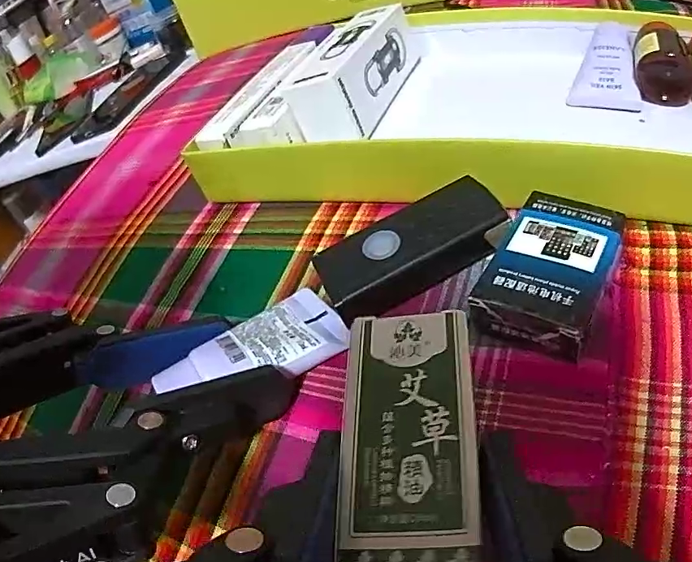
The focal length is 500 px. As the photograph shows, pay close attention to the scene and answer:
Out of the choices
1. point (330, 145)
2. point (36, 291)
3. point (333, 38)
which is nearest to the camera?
point (330, 145)

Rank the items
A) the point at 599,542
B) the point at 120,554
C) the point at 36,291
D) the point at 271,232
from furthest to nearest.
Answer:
the point at 36,291
the point at 271,232
the point at 120,554
the point at 599,542

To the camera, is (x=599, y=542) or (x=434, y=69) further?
(x=434, y=69)

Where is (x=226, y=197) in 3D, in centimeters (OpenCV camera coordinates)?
(-6.3, -4.4, 25.6)

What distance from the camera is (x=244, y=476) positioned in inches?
5.90

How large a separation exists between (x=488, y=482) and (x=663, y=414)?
6.4 cm

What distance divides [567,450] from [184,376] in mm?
121

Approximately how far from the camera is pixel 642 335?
5.35 inches

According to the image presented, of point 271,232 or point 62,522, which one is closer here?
point 62,522

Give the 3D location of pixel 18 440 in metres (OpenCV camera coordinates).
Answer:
(-0.084, 0.037, 0.101)

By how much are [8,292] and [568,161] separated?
0.355 m

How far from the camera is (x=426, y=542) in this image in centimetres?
9.0

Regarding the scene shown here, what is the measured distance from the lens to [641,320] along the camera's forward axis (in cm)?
13.9

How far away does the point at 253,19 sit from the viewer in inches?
17.86

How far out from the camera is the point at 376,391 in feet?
0.382

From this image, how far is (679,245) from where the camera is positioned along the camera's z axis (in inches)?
5.97

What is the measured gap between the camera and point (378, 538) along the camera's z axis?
0.305 ft

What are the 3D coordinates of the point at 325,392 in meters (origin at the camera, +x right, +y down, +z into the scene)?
(-0.007, 0.036, 0.161)

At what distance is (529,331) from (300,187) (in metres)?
0.130

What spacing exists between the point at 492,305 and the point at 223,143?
0.158 meters

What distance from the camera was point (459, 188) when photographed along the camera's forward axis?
0.173 meters

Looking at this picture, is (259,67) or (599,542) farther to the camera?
(259,67)

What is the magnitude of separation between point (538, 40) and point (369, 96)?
0.115m
